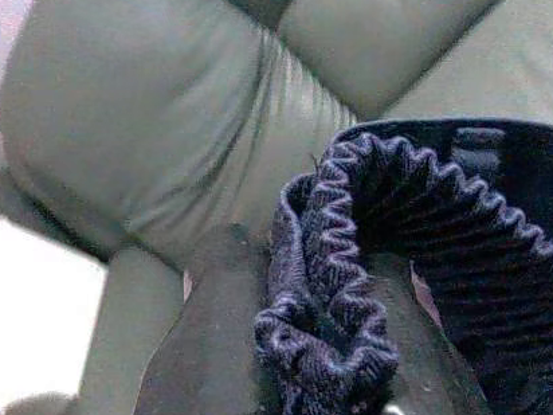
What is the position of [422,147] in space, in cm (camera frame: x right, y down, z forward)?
(2.3, -1.0, 8.9)

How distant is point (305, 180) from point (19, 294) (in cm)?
104.1

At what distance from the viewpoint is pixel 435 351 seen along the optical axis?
0.207 ft

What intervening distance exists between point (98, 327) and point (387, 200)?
1.040m

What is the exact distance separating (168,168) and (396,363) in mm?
907

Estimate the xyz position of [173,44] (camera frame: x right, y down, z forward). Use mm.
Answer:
(-161, -253, 849)

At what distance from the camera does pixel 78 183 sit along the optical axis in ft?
3.320

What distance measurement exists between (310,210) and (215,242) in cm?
1.7

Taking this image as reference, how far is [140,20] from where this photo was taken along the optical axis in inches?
32.83

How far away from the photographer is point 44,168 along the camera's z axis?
1020mm

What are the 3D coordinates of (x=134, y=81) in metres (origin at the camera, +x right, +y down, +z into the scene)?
(-0.228, -0.203, 0.870)

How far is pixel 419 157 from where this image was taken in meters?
0.084

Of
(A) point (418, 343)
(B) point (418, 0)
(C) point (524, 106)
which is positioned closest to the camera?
(A) point (418, 343)

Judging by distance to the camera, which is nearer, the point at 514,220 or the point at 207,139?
the point at 514,220

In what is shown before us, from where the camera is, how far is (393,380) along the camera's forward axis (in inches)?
2.24

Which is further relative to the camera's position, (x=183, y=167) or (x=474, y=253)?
(x=183, y=167)

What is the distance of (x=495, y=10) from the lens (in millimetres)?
713

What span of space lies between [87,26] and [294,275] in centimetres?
89.1

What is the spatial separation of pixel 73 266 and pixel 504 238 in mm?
1118

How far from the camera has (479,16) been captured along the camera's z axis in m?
0.739

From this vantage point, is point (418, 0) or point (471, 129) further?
point (418, 0)

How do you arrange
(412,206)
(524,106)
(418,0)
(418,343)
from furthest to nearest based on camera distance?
(418,0)
(524,106)
(412,206)
(418,343)

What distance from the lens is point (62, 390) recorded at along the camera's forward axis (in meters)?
0.928
